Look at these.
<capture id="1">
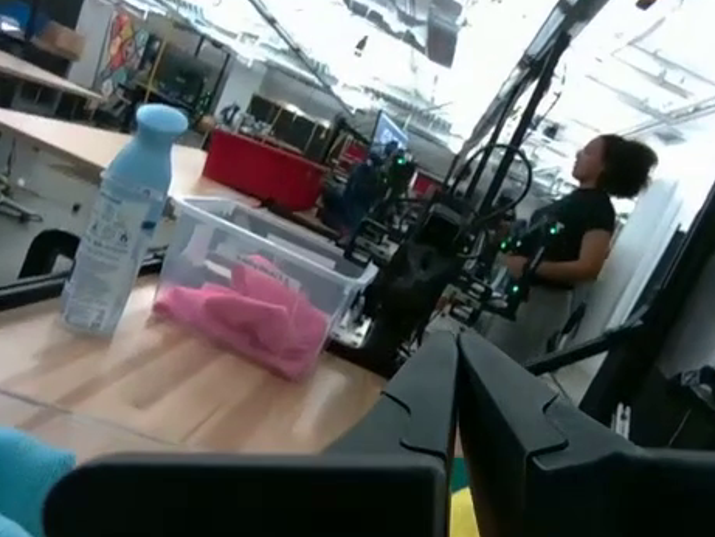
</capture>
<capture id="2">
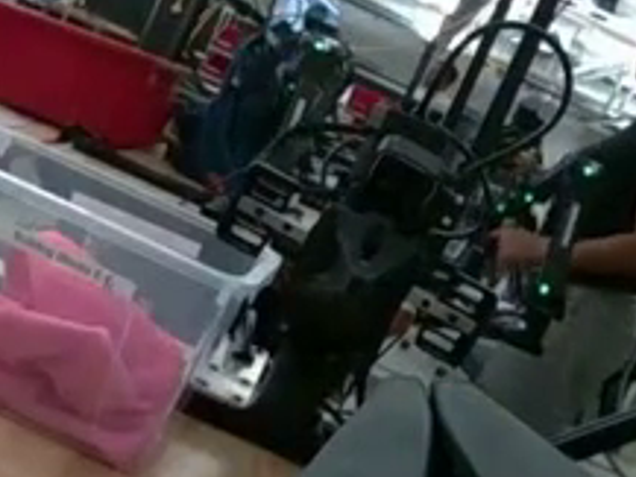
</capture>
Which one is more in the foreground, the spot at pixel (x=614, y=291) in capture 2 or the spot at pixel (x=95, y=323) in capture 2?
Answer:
The spot at pixel (x=95, y=323) in capture 2.
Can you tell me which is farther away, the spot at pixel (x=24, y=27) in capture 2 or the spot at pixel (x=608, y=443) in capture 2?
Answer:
It would be the spot at pixel (x=24, y=27) in capture 2.
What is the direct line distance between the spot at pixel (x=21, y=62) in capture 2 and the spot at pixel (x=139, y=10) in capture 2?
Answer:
approx 3.26m
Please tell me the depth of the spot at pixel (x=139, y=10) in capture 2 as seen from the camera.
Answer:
5.25m, roughly.
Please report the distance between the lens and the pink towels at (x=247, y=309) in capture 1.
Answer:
It's 0.63m away.
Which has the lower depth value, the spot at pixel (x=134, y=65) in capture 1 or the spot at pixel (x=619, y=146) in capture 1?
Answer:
That's the spot at pixel (x=619, y=146) in capture 1.
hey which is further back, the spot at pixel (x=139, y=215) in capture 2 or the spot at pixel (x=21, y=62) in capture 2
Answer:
I think the spot at pixel (x=21, y=62) in capture 2.
